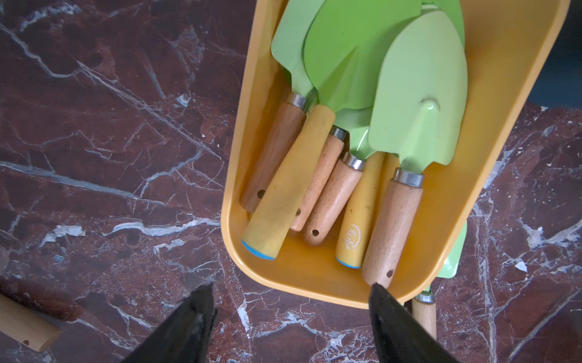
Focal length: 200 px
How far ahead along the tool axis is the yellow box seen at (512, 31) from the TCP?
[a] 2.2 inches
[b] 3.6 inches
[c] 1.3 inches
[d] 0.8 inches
b

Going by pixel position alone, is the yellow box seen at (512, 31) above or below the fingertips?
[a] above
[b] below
a

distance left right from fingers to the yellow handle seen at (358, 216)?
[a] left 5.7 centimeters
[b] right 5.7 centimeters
b

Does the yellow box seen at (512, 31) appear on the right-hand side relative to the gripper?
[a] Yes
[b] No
a

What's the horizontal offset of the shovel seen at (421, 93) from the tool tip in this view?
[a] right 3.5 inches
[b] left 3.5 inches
a

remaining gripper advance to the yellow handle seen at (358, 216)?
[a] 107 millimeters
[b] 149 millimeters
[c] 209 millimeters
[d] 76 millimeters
d

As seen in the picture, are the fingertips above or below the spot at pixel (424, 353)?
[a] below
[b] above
b

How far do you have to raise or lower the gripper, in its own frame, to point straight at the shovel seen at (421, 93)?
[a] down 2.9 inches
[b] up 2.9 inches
b

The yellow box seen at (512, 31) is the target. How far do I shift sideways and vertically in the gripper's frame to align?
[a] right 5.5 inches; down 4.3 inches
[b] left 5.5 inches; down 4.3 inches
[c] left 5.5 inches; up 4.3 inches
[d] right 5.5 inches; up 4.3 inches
d

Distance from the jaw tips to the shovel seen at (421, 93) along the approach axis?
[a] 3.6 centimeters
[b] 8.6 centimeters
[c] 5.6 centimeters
b

